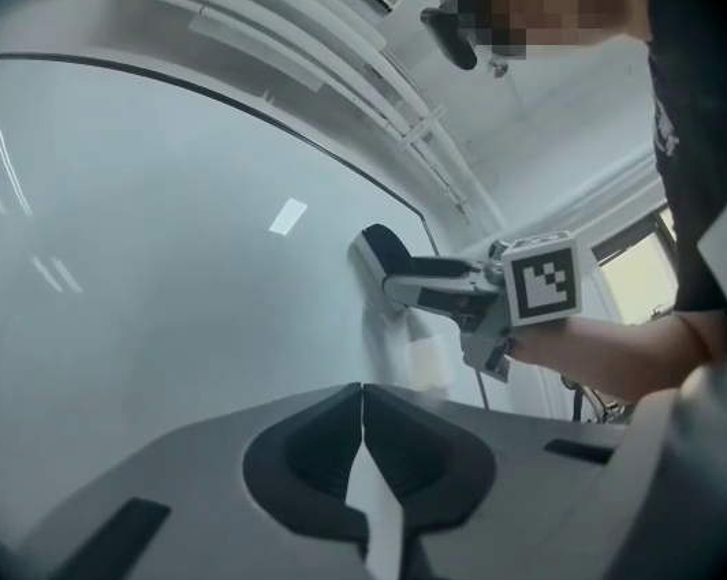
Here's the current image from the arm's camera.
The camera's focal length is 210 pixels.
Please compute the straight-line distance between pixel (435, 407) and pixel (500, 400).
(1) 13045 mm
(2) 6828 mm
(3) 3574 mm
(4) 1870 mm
(4) 1870 mm

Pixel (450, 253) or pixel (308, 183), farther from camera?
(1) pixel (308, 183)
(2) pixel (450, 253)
(2) pixel (450, 253)

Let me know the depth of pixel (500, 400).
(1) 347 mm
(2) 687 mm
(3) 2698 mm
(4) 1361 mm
(4) 1361 mm

